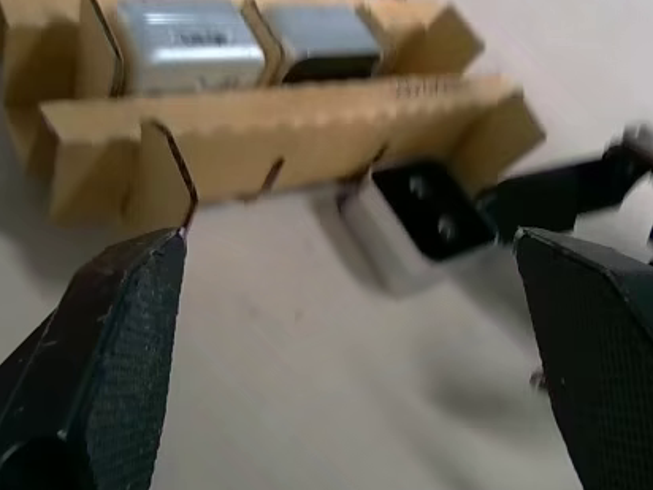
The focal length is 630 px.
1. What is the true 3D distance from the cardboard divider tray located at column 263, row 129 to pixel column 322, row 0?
7.4 cm
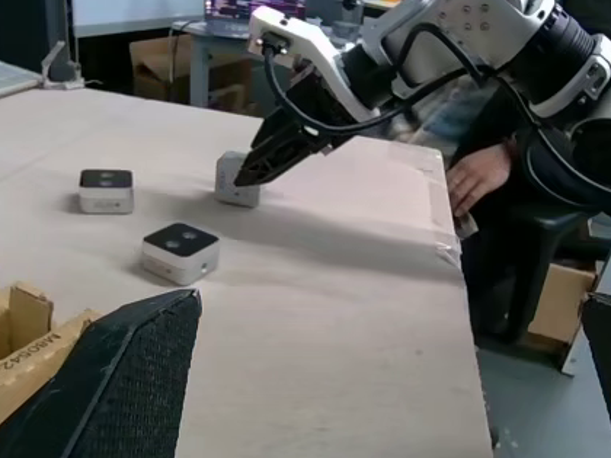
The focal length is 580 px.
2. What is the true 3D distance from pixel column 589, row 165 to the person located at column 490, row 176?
41.4 cm
